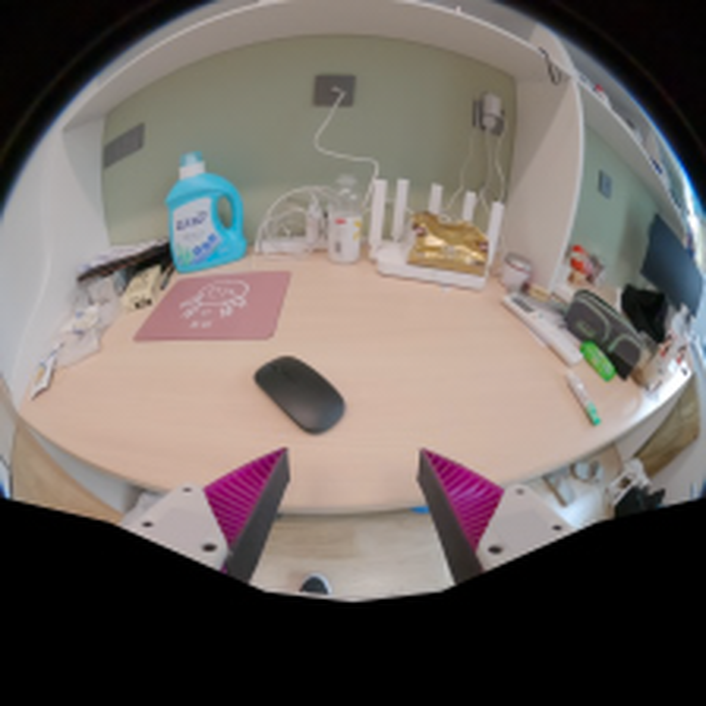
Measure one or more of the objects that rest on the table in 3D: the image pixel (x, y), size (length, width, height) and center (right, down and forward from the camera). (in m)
1. black computer mouse: [294, 386], [0.101, 0.053, 0.020], [-0.057, 0.043, 0.287] m

